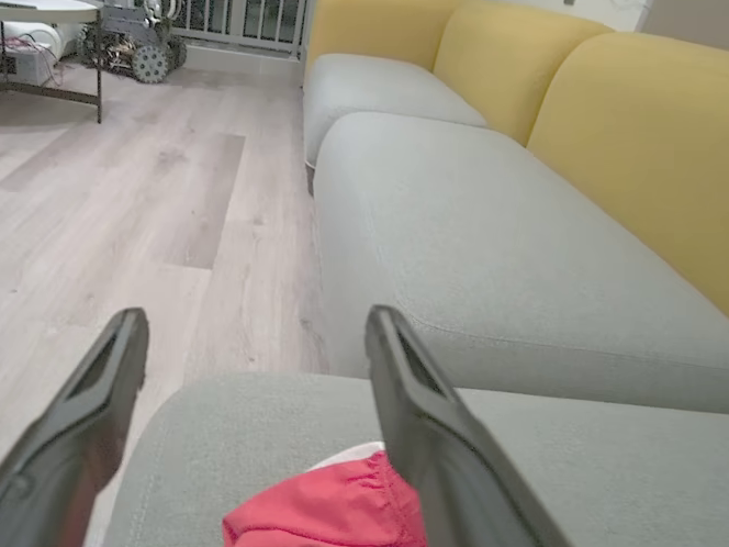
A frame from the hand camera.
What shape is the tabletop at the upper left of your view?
Rounded
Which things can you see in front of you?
I can see a grey and yellow sofa, red fabric, a table, a wheeled machine, a railing and my gripper's two fingers.
How far from the camera would you say point (516, 315) is, in meters?
0.81 m.
Checking: how far is point (32, 323) from my camera right now, in meters?
1.05 m.
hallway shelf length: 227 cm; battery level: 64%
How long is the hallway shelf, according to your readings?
227 cm
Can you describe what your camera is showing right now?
My gripper is open above a grey seat with a piece of red fabric on it, beside more grey seats with yellow backrests in a room with a pale wood-look floor.
Has the long sofa @ (703, 204) got more than 0.54 m of space between it and the camera?
Yes.
